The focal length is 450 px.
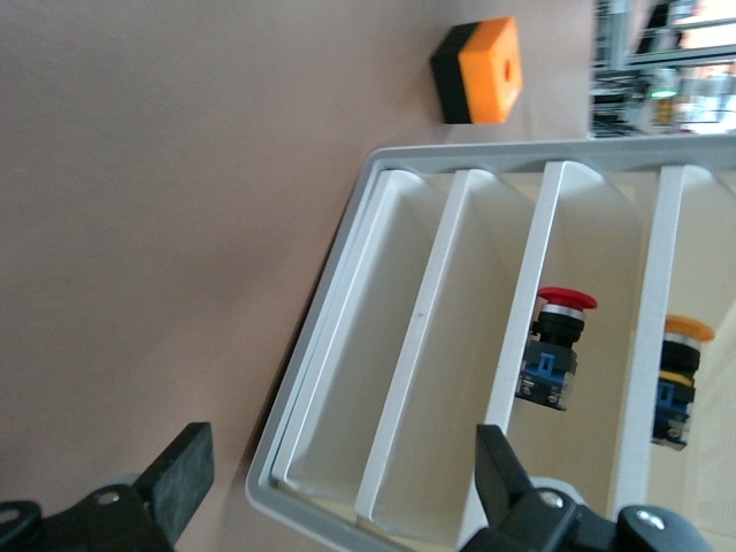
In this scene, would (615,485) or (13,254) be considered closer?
(13,254)

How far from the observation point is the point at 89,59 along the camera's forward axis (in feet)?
0.63

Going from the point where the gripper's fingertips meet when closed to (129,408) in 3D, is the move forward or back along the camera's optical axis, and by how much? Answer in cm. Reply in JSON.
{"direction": "forward", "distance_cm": 6.8}

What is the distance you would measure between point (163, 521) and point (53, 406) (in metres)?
0.12

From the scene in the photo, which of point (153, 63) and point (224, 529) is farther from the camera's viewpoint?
point (224, 529)

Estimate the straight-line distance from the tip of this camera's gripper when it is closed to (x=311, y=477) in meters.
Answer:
0.16

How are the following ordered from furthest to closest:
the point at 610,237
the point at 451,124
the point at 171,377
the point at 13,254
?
the point at 451,124 > the point at 610,237 > the point at 171,377 > the point at 13,254

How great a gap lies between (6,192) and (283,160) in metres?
0.16

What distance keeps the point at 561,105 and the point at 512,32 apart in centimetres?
55.8

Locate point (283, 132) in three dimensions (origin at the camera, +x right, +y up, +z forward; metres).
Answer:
(-0.058, 0.098, 0.293)

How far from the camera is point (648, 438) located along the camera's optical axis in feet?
0.71

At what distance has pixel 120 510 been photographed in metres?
0.10

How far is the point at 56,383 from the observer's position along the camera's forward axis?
20.1 centimetres

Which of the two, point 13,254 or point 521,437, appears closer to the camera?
point 13,254

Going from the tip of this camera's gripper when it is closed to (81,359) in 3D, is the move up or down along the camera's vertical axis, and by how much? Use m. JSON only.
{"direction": "up", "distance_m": 0.025}

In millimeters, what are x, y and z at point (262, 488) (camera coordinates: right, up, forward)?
(-72, -137, 293)

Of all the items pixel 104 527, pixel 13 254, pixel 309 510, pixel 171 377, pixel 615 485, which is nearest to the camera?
pixel 104 527

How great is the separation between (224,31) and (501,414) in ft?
0.86

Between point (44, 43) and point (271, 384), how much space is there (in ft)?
0.76

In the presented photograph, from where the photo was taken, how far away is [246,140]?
0.885ft

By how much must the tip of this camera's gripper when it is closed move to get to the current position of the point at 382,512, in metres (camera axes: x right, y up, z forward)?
(0.017, -0.077, 0.103)

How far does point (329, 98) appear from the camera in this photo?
1.069 ft

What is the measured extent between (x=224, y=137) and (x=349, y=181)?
0.409 ft

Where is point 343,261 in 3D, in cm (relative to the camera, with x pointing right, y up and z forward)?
(-2.2, 1.5, 34.3)

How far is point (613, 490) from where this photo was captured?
0.21 metres

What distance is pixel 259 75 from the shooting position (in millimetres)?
270

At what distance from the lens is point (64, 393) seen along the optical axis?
0.673ft
